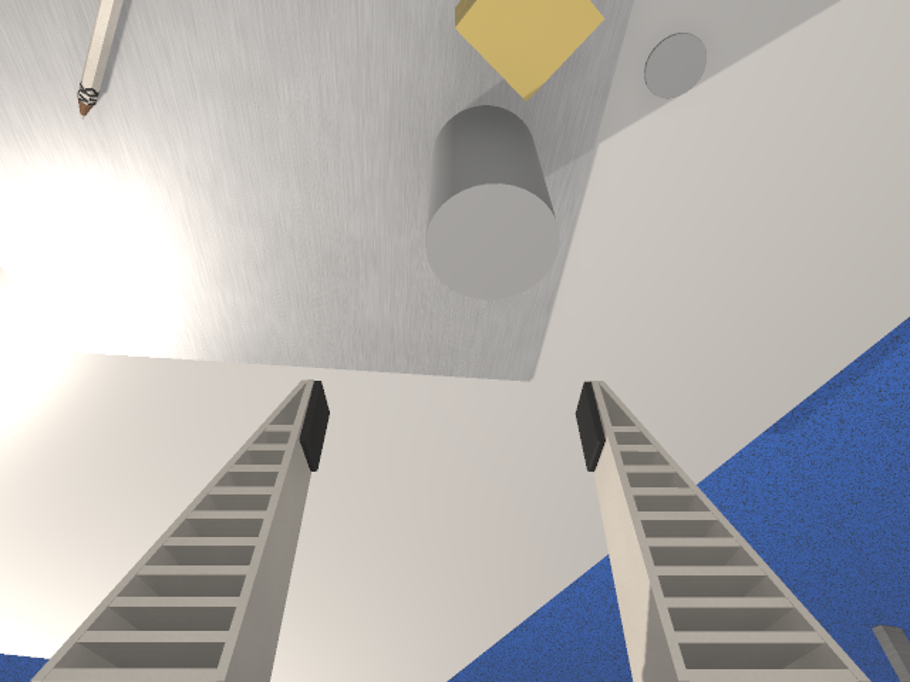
1. What's the spacing between the jaw tips and the cube at (526, 36)?
12.7 cm.
2. Nearest to the fingers out of the coin at (676, 66) and the cylinder at (489, 206)?
The cylinder.
3. Please estimate the fingertips' distance from the spot at (150, 237).
21.6 cm.
4. Tell me the sideways offset of the pencil at (98, 53) relative to the end effector.
Left by 14.3 cm.
5. How far would the fingers have to move in a straight line to touch the spot at (140, 229)?
21.7 cm.
6. How far is the spot at (113, 310) from the end of the gripper fingers?
25.9 cm.
